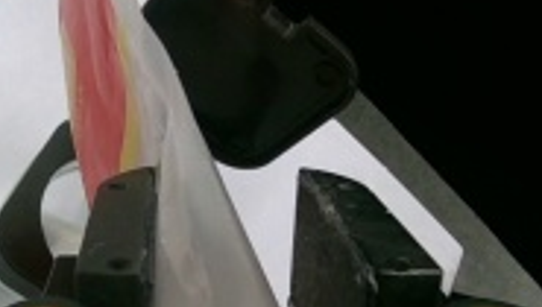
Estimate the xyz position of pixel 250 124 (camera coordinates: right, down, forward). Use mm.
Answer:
(-8, -10, 234)

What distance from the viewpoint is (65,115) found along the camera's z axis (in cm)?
32.7

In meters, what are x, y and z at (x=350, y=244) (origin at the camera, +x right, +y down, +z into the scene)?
(0.010, 0.012, 0.088)

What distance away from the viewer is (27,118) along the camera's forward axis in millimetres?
312

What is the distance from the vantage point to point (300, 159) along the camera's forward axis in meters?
0.419

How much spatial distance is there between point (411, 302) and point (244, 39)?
144 millimetres

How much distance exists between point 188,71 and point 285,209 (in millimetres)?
182

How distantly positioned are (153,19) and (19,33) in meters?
0.156

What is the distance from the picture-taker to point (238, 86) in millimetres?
223

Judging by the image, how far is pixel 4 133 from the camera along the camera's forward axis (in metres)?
0.300

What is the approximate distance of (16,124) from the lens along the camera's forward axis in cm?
30.7

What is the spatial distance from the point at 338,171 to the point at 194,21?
24.1 cm

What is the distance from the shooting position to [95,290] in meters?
0.075

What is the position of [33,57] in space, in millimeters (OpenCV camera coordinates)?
(-127, -53, 332)

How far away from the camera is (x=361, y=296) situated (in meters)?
0.082

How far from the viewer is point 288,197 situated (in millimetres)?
397
